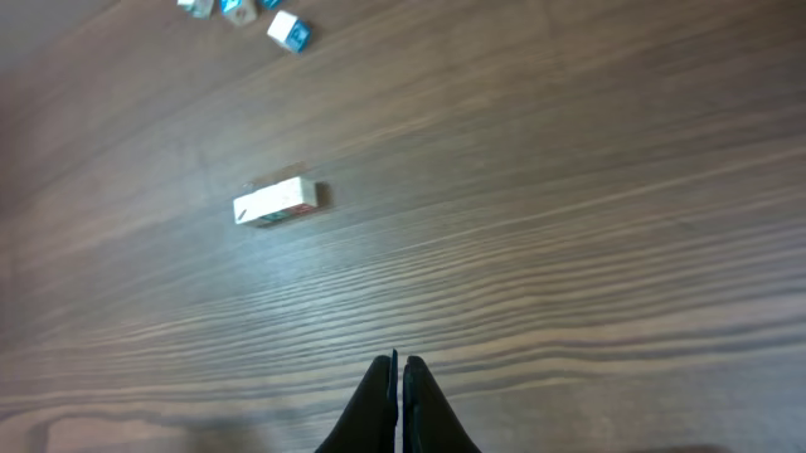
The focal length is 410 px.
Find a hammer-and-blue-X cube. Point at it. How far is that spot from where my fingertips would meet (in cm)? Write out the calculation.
Where the fingertips would meet: pixel (398, 375), depth ≈ 9.5 cm
Hammer-and-blue-X cube: pixel (290, 32), depth ≈ 47.9 cm
Ahead = object depth - fingertip depth = 47.9 - 9.5 = 38.4 cm
Right of the fingertips ≈ -12.8 cm
Down from the fingertips ≈ -26.2 cm
Straight-line distance = √(ahead² + right² + down²) = √(38.4² + (-12.8)² + (-26.2)²) = 48.2 cm
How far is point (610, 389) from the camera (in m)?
0.340
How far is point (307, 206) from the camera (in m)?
0.450
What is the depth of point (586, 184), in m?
0.367
